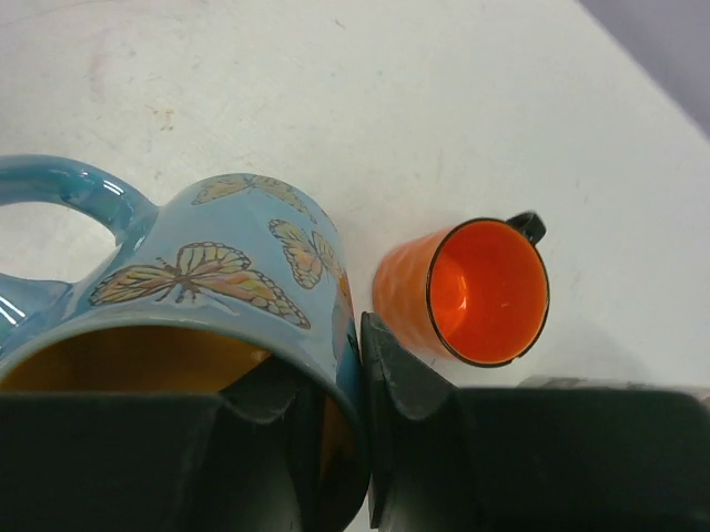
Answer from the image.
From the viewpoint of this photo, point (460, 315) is 0.339 m away.
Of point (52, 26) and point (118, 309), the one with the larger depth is point (52, 26).
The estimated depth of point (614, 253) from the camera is 0.413 m.
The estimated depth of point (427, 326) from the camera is 0.249 m.
